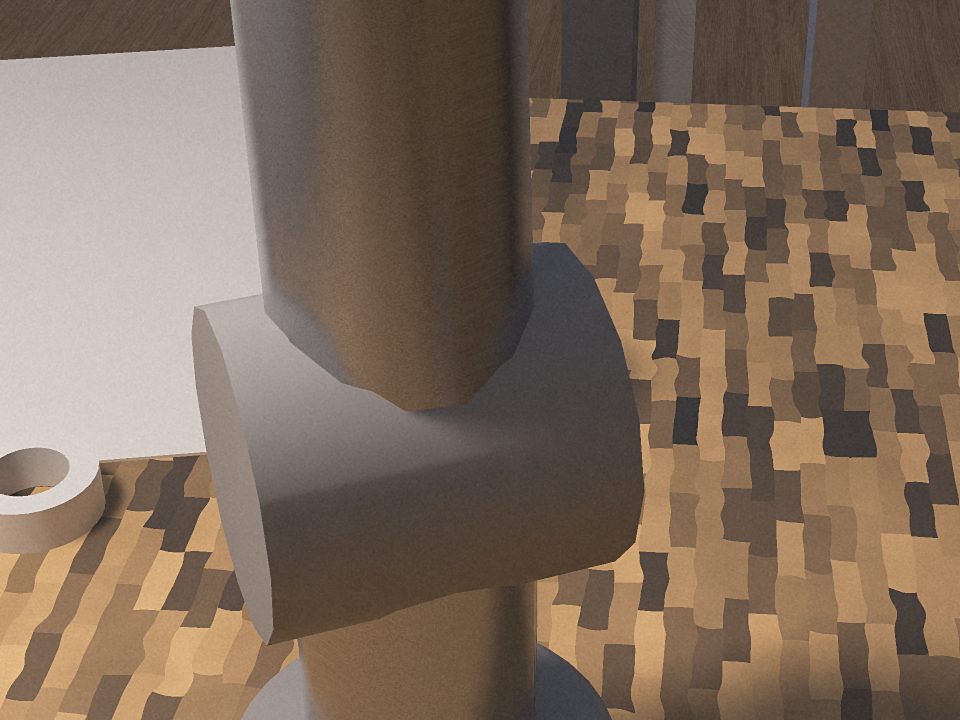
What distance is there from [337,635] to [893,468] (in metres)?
0.310

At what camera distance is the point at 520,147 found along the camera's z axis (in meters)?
0.413

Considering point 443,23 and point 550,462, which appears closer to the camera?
point 443,23

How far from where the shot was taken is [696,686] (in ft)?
1.954

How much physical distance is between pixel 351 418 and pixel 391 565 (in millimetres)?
39

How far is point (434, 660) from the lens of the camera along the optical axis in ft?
1.529

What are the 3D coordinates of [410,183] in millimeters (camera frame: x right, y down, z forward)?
(-16, -40, 394)

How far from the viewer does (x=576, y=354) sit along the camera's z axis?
0.435 meters

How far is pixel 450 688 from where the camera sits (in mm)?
472

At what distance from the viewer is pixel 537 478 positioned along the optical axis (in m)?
0.433

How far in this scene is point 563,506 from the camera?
0.438 metres

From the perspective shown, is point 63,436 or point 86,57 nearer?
point 63,436

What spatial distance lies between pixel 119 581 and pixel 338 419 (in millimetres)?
260

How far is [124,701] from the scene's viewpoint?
59.4cm

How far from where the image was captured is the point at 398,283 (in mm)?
405

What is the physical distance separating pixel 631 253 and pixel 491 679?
40.5 centimetres

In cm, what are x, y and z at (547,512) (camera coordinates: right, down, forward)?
(1.7, 3.8, 43.7)

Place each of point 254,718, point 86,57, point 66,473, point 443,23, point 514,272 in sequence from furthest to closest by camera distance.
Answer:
point 86,57, point 66,473, point 254,718, point 514,272, point 443,23

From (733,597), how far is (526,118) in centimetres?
27.6

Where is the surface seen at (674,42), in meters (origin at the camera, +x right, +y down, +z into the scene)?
(0.289, -0.472, 2.582)

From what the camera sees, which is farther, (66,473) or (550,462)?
(66,473)

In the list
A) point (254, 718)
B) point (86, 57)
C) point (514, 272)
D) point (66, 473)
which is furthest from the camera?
point (86, 57)
